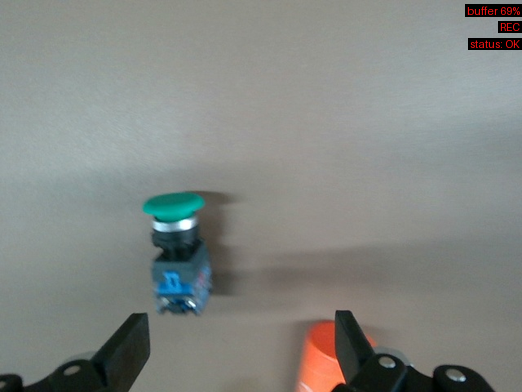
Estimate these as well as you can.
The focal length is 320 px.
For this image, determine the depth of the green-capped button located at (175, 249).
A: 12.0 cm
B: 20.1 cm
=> B
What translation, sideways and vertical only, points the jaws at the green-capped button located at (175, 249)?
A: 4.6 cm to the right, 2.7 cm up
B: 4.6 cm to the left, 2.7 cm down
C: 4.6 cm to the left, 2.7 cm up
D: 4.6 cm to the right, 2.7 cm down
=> C
